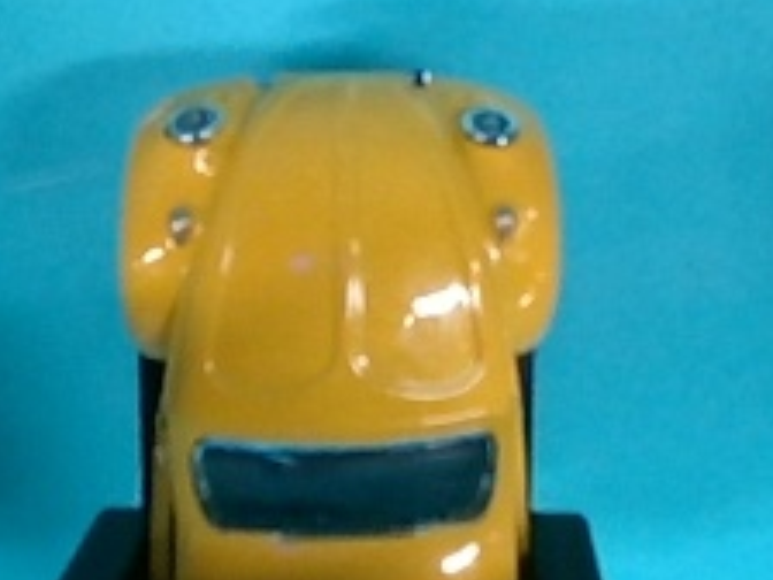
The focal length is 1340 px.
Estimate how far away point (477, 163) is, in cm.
13.9
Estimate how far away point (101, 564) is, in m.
0.142
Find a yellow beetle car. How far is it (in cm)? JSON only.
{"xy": [339, 236], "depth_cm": 13.0}
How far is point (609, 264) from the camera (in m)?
0.206
